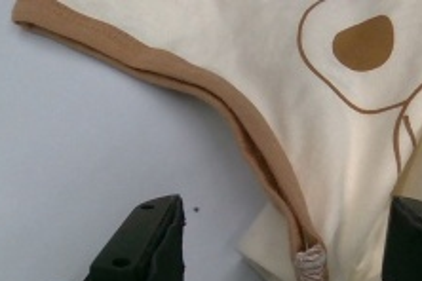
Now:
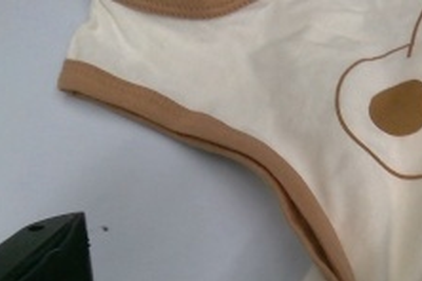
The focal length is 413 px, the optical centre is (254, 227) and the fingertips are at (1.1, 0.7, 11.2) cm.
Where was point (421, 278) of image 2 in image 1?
[376, 210]
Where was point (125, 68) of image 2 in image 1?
[84, 3]
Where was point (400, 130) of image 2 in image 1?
[363, 65]
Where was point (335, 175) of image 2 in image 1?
[293, 108]
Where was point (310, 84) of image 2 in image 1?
[274, 20]
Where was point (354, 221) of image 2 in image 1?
[310, 153]
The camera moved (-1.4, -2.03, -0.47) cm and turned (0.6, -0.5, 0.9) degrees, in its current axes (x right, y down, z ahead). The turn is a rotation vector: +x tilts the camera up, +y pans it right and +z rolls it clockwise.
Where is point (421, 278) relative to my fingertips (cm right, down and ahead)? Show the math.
Same point in image 1: (376, 210)
Lens distortion: small
Without the rotation = (376, 210) rotated by (-0.6, 0.5, -0.9) degrees = (380, 212)
Disparity in y = 212 − 278 = -66 px
Pixels from centre = 212 − 227 = -15 px
Depth = (focal length × move down − pixels from centre × move ahead) / disparity = (413 × (-2.03) − (-15) × (-0.47)) / (-66) = (-838.39 − 7.05) / (-66) = -845.44 / (-66) = 12.8 cm
Right of the camera = (x − centre x) × depth / focal length = (421 − 254) × 12.8 / 413 = 5.2 cm
Down from the camera = (y − centre y) × depth / focal length = (278 − 227) × 12.8 / 413 = 1.6 cm
Offset = (right, down, depth) − fingertips = (5.2, 1.6, 12.8) − (1.1, 0.7, 11.2) = (4.1, 0.9, 1.6) cm
If I closed now, would that point be between the fingertips? maybe
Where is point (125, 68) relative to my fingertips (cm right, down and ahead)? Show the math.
Same point in image 1: (84, 3)
Lens distortion: small
Without the rotation = (84, 3) rotated by (-0.6, 0.5, -0.9) degrees = (86, 12)
Disparity in y = 12 − 68 = -56 px
Pixels from centre = 12 − 227 = -215 px
Depth = (focal length × move down − pixels from centre × move ahead) / disparity = (413 × (-2.03) − (-215) × (-0.47)) / (-56) = (-838.39 − 101.05) / (-56) = -939.44 / (-56) = 16.8 cm
Right of the camera = (x − centre x) × depth / focal length = (125 − 254) × 16.8 / 413 = -5.2 cm
Down from the camera = (y − centre y) × depth / focal length = (68 − 227) × 16.8 / 413 = -6.5 cm
Offset = (right, down, depth) − fingertips = (-5.2, -6.5, 16.8) − (1.1, 0.7, 11.2) = (-6.3, -7.2, 5.6) cm
If I closed now, would that point be between the fingertips? no
